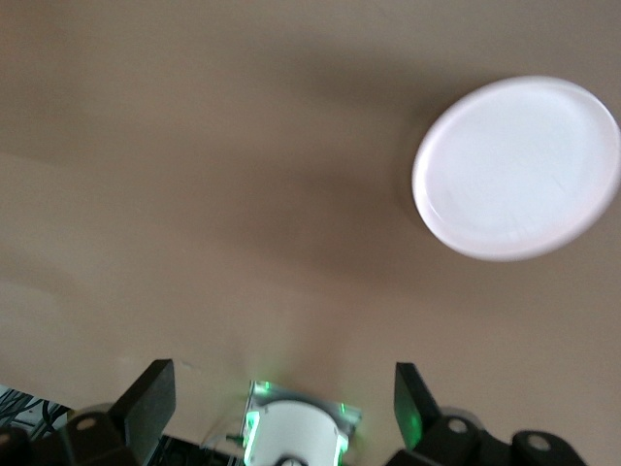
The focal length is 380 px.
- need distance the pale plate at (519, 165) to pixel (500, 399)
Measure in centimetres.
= 36.8
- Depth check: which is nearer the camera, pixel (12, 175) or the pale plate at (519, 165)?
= pale plate at (519, 165)
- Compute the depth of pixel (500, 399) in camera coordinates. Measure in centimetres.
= 55.2
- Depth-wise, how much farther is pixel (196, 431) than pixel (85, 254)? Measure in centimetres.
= 20.2
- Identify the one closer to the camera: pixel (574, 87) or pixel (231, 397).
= pixel (574, 87)
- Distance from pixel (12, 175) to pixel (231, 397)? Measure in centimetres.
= 47.8
